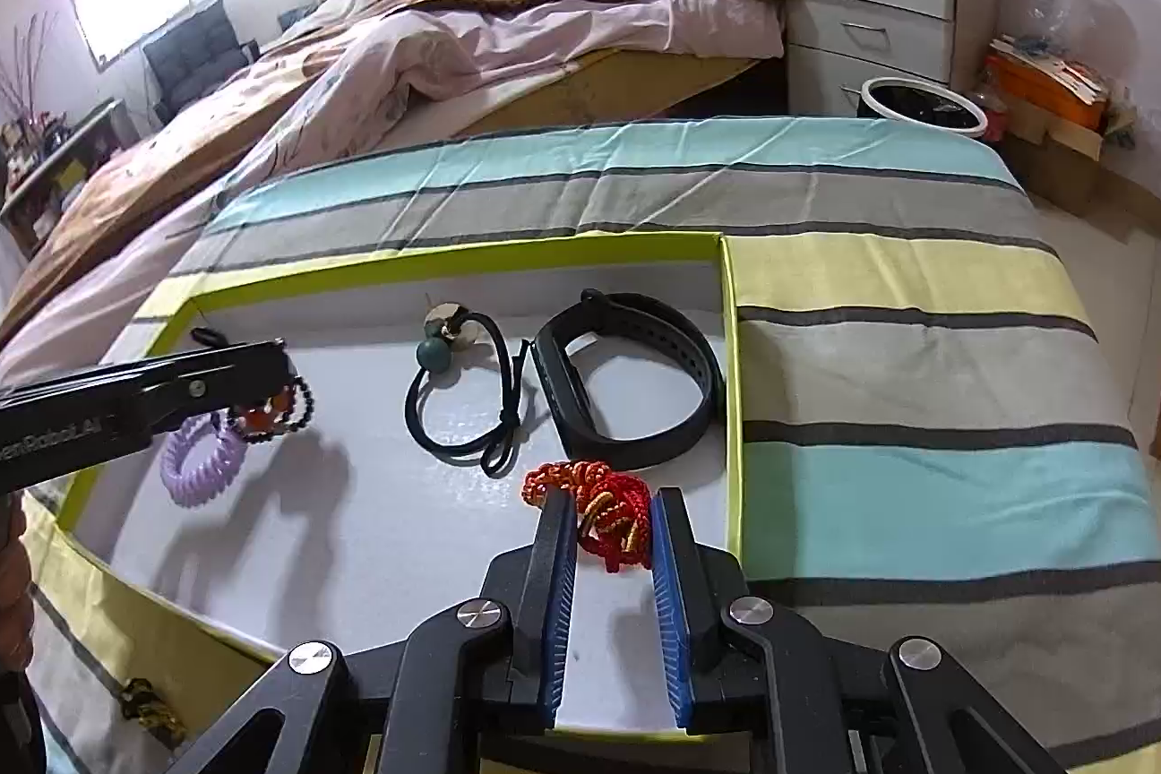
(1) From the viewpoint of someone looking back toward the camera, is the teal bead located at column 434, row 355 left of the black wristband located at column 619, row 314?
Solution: no
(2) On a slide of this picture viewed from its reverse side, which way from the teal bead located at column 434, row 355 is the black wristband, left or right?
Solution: left
